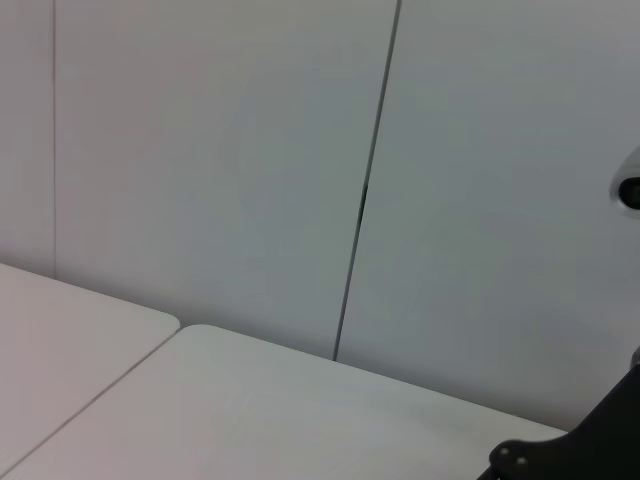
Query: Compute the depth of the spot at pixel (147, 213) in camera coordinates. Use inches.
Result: 30 in
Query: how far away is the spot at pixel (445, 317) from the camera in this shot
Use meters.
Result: 0.68 m
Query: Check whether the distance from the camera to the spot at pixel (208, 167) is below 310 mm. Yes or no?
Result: no
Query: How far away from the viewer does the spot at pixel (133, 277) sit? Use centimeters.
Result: 79 cm
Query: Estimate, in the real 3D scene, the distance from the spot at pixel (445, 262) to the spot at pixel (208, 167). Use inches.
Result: 11 in
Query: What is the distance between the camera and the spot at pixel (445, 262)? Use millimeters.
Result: 659 mm
